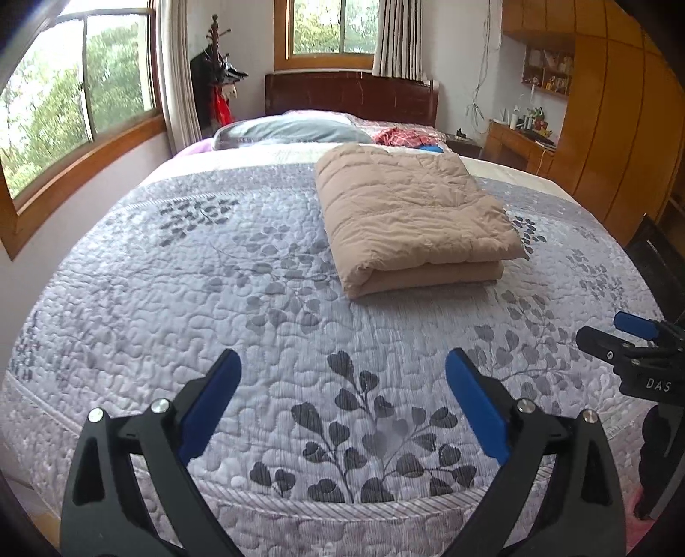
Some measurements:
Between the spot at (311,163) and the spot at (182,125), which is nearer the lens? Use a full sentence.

Out of the spot at (182,125) and the spot at (311,163), closest to the camera is the spot at (311,163).

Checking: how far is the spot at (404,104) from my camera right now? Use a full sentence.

From the lens, the spot at (404,104) is about 221.8 cm away.

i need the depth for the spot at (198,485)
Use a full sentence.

Relative to the camera, the spot at (198,485) sits at a depth of 14.2 cm.

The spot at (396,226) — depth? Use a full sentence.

The distance between the camera and the spot at (396,226) comes out to 26.8 cm.

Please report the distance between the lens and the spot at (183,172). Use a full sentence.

Along the camera's viewing axis, the spot at (183,172) is 58.9 cm out.

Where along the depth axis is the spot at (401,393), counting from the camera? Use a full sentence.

Measured from the camera, the spot at (401,393) is 21.5 cm away.

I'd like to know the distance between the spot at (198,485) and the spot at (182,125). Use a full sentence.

The spot at (198,485) and the spot at (182,125) are 206.5 cm apart.

